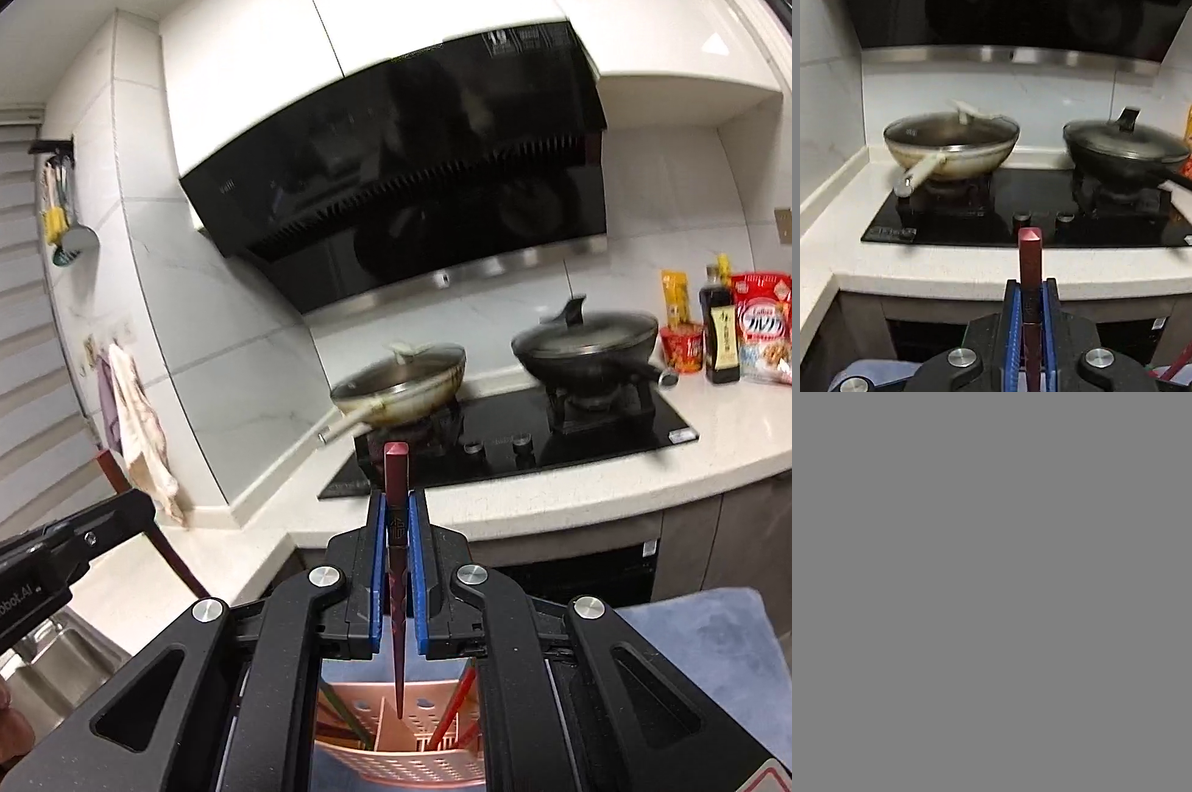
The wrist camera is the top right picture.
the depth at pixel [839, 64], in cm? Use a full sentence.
Relative to the camera, pixel [839, 64] sits at a depth of 85.6 centimetres.
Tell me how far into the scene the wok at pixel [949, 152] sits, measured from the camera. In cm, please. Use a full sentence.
The range from the camera to the wok at pixel [949, 152] is 70.3 centimetres.
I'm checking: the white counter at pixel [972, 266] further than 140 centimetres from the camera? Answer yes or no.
no
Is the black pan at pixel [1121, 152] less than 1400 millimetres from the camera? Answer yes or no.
yes
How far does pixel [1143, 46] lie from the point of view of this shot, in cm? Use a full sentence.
The estimated depth of pixel [1143, 46] from the camera is 87.7 centimetres.
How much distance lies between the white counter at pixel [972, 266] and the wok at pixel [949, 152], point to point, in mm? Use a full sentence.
A straight line from the white counter at pixel [972, 266] to the wok at pixel [949, 152] would be 232 millimetres long.
